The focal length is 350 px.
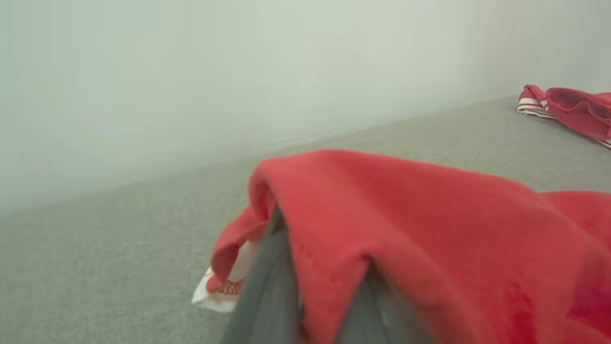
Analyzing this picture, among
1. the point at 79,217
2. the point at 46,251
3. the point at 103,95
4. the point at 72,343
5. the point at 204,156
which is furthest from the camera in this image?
the point at 204,156

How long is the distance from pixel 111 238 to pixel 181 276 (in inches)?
2.46

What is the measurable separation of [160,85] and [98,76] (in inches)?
2.72

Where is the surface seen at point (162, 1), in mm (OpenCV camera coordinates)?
(-163, -194, 391)

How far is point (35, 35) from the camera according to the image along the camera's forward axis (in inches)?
13.90

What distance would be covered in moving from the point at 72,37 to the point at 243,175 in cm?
26.3

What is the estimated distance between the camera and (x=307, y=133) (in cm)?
56.4

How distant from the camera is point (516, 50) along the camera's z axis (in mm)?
696

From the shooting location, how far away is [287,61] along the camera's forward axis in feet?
1.62

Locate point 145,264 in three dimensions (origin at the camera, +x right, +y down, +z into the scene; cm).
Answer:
(-9.5, 5.4, 20.5)

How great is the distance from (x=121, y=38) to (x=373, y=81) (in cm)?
37.2

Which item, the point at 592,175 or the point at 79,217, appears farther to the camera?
the point at 592,175

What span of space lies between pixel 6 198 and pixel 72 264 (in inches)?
12.27

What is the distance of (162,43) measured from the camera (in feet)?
1.35

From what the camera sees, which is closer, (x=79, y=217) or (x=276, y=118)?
(x=79, y=217)

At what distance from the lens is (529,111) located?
0.43m

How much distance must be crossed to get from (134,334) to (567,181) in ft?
1.12

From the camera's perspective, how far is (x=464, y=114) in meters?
0.43

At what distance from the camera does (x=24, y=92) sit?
0.37 metres

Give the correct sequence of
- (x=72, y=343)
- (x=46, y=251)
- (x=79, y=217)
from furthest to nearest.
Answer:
(x=79, y=217) > (x=46, y=251) > (x=72, y=343)

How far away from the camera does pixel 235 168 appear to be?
0.30m

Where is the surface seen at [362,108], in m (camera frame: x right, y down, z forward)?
(0.096, -0.107, 0.594)

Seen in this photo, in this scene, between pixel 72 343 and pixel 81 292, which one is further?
pixel 81 292
